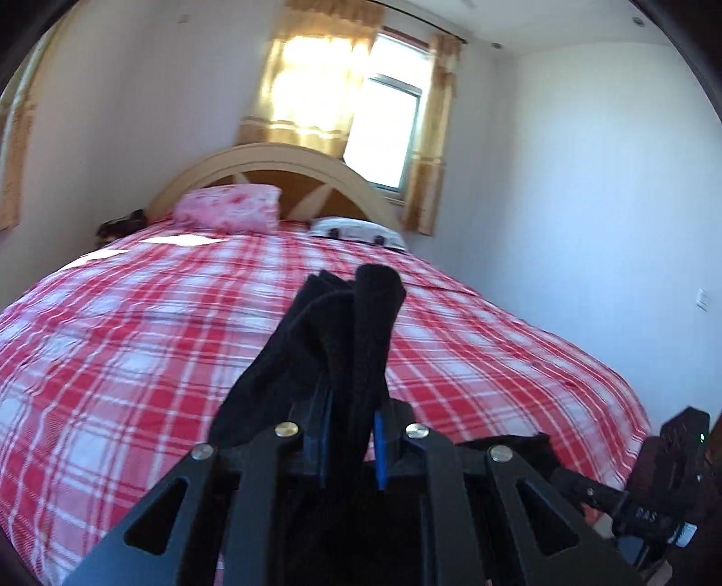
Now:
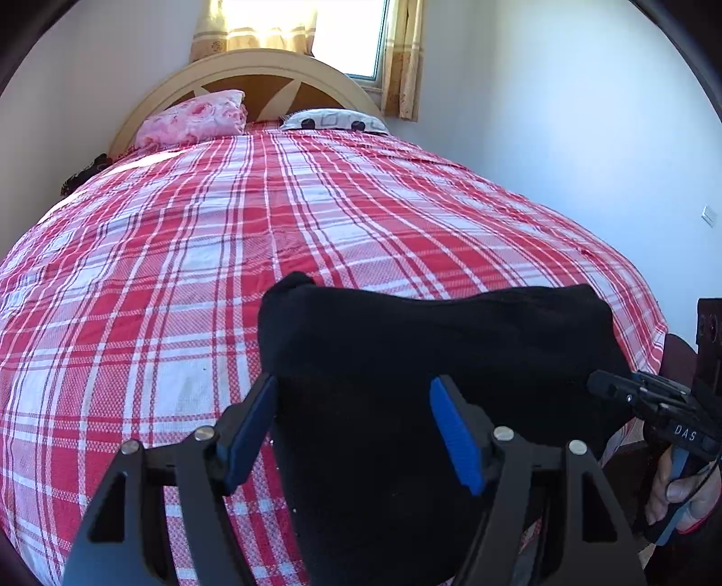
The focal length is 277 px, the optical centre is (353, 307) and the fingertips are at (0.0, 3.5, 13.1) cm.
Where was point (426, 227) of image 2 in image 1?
[429, 375]
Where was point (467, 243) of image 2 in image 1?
[460, 392]
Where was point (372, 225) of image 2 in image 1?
[388, 371]
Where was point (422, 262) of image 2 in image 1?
[422, 411]
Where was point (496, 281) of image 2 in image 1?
[477, 427]
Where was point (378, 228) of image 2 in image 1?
[391, 375]
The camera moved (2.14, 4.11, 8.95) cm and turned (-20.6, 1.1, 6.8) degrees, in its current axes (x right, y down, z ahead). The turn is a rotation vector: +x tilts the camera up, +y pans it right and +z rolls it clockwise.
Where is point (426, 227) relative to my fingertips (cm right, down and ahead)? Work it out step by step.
In image 1: (429, 375)
Lens distortion: too large to triangulate
Estimated depth ≈ 32.2 cm
Right of the camera ≈ 9.0 cm
Down from the camera ≈ -9.9 cm
Offset = (right, down, depth) − fingertips = (9.0, -9.9, 32.2) − (0.0, 3.5, 13.1) = (9.0, -13.4, 19.1) cm
If I closed now, would that point be between the fingertips? no
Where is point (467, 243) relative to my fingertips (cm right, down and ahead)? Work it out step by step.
In image 1: (460, 392)
Lens distortion: too large to triangulate
Estimated depth ≈ 28.8 cm
Right of the camera ≈ 12.9 cm
Down from the camera ≈ -7.2 cm
Offset = (right, down, depth) − fingertips = (12.9, -7.2, 28.8) − (0.0, 3.5, 13.1) = (12.9, -10.7, 15.7) cm
If I closed now, would that point be between the fingertips? no
